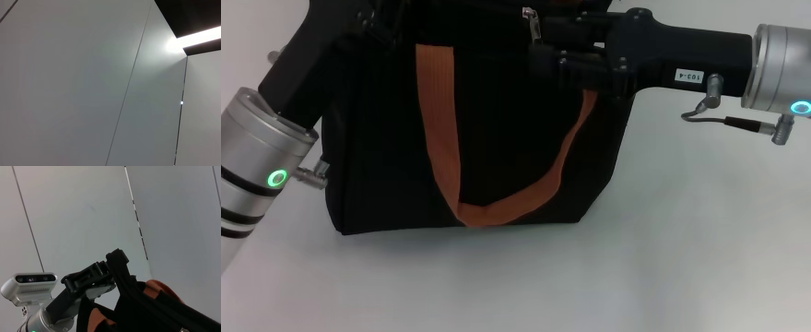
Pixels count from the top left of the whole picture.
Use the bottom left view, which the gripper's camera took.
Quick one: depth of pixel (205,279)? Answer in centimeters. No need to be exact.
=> 57 centimeters.
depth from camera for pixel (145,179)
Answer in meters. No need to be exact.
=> 0.71 meters.
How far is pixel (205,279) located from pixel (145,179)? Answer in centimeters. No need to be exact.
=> 37 centimeters.
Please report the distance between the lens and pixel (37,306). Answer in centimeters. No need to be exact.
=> 34 centimeters.
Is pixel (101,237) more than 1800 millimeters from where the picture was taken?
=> No.
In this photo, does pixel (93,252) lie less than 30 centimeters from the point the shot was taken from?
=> No.
